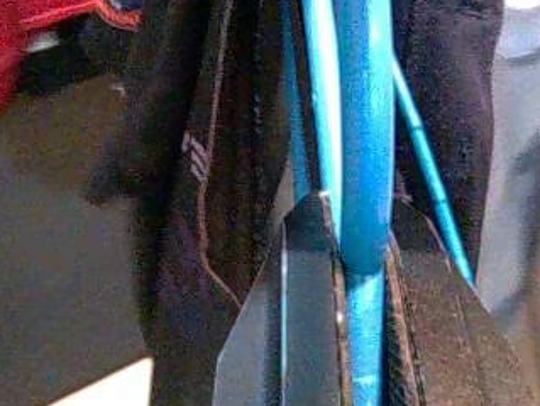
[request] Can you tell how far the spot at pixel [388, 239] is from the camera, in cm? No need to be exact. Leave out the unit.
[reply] 8
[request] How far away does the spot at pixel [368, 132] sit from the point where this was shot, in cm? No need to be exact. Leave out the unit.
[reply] 8
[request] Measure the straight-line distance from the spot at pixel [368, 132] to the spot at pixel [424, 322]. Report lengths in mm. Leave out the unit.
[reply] 22
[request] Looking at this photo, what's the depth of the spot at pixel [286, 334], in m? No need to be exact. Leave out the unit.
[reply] 0.07
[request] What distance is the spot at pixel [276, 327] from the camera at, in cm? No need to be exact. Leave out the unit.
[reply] 8
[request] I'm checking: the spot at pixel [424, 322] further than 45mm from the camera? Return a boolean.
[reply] true
